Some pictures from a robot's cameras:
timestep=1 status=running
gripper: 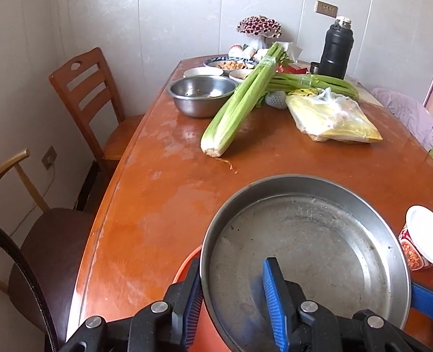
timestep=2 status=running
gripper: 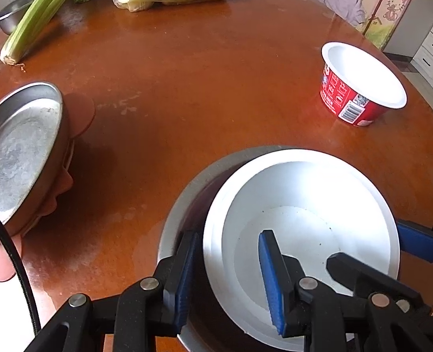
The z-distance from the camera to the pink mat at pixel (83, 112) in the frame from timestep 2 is 16.1 cm.
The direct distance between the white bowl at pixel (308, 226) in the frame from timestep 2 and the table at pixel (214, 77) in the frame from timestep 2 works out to 18.4 cm.
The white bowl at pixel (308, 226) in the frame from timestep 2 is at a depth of 14.6 cm.
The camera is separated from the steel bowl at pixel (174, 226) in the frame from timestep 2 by 12.0 cm.
